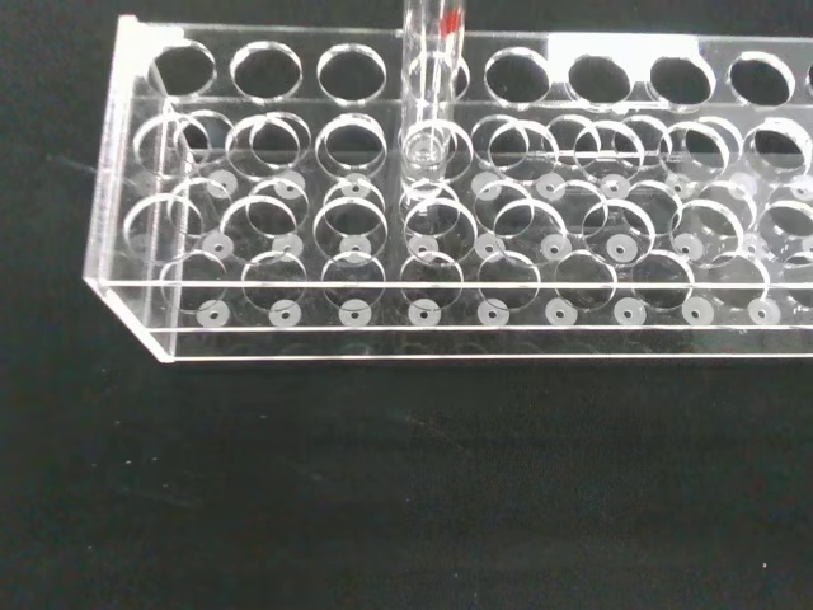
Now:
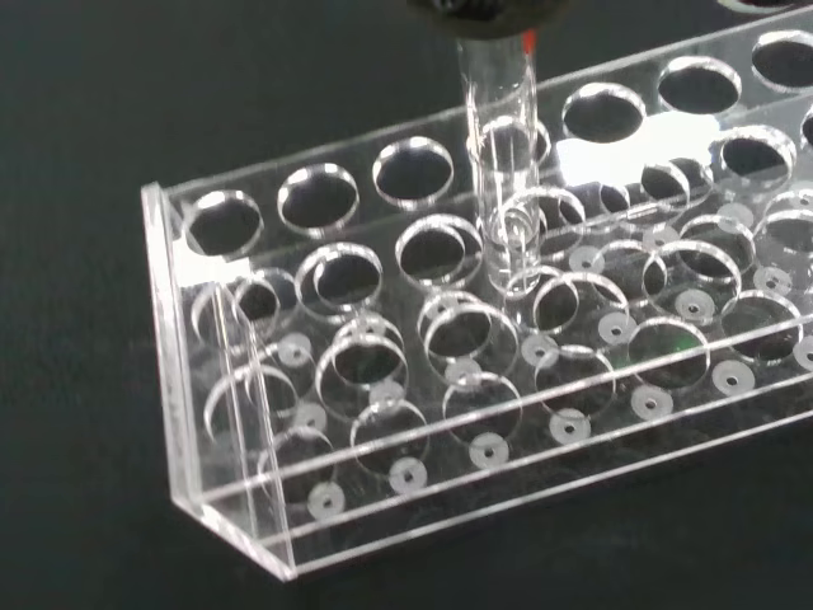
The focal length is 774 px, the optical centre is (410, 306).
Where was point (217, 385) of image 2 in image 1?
[143, 199]
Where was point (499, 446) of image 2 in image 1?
[365, 312]
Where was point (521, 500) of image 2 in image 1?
[369, 357]
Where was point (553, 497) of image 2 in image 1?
[394, 362]
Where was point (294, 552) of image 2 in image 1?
[176, 344]
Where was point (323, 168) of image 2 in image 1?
[278, 45]
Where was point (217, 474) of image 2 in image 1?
[125, 269]
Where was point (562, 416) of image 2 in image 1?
[421, 303]
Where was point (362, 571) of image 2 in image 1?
[229, 374]
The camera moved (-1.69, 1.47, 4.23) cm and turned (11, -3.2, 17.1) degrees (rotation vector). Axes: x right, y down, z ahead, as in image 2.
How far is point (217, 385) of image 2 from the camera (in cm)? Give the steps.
Match in image 1: (143, 199)
Lens distortion: small
Corrected for the turn = (143, 199) rotated by (-11, 3.2, -17.1) degrees = (192, 422)
Parallax in y = 422 - 385 = 37 px
Pixels from centre = 422 - 306 = 116 px
Depth = (focal length × move down - pixels from centre × move ahead) / parallax = (774 × 1.47 - 116 × 4.23) / 37 = (1137.78 - 490.68) / 37 = 647.1 / 37 = 17.5 cm
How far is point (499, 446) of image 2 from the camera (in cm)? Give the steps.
Match in image 1: (365, 312)
Lens distortion: small
Corrected for the turn = (365, 312) rotated by (-11, 3.2, -17.1) degrees = (433, 467)
Parallax in x = 433 - 499 = -66 px
Pixels from centre = 433 - 410 = 23 px
Depth = (focal length × move right - pixels from centre × move ahead) / parallax = (774 × (-1.69) - 23 × 4.23) / (-66) = (-1308.06 - 97.29) / (-66) = -1405.35 / (-66) = 21.3 cm
